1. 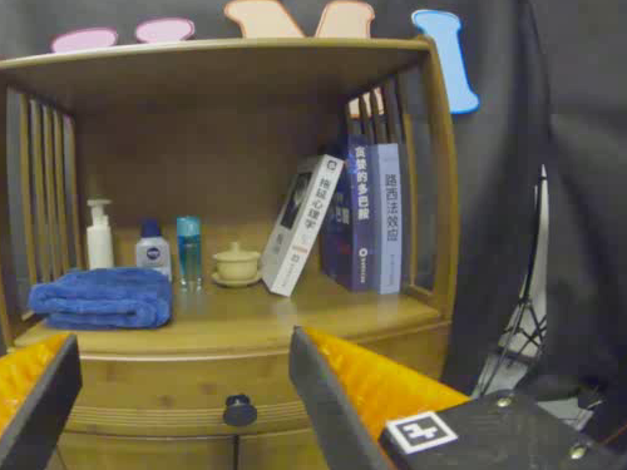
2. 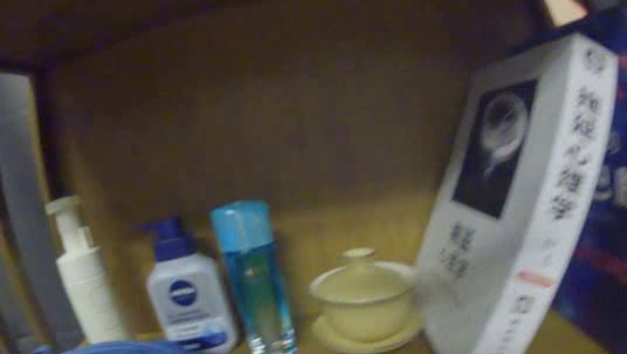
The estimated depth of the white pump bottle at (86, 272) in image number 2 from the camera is 284 mm.
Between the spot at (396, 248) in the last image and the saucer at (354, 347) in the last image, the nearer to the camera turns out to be the saucer at (354, 347) in the last image.
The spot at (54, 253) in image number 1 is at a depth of 561 mm.
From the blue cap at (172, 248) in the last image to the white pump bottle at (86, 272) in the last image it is 90 mm.
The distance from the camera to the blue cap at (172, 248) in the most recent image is 284 mm.
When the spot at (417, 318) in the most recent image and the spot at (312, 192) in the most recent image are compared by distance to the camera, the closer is the spot at (417, 318) in the most recent image.
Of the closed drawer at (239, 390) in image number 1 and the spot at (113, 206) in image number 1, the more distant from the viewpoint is the spot at (113, 206) in image number 1.
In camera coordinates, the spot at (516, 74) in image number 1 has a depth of 990 mm.
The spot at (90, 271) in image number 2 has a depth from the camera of 286 mm.
